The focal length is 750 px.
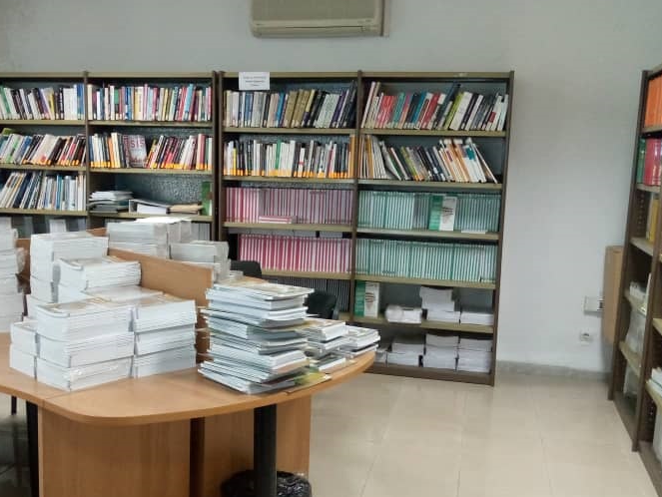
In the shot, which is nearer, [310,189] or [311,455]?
[311,455]

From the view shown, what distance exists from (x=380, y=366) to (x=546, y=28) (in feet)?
8.61

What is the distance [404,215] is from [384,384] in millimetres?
1212

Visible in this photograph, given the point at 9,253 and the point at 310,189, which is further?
the point at 310,189

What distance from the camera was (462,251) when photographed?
536 centimetres

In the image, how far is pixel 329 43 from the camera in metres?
5.70

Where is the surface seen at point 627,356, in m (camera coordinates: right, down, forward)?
(1.81, 0.67, 4.75)

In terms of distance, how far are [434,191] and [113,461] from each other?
3594 mm

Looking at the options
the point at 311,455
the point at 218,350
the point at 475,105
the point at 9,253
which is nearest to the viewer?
the point at 218,350

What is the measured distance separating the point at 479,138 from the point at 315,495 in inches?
118

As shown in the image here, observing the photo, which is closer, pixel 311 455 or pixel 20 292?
pixel 20 292

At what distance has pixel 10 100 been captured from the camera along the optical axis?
5.78 m

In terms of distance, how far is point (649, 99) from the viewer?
4.95 meters

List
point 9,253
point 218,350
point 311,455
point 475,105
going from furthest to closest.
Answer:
point 475,105 → point 311,455 → point 9,253 → point 218,350

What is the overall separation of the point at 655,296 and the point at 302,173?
2495mm

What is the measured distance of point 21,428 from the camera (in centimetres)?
409

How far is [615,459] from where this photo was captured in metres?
4.07

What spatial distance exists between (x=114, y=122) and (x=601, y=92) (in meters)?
3.49

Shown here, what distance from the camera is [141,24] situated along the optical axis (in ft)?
19.5

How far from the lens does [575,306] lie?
5597mm

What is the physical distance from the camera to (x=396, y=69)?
5602 mm

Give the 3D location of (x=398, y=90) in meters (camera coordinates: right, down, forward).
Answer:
(0.49, -1.15, 5.61)

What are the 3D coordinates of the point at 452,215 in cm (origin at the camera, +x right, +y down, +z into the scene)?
(84, -23, 536)
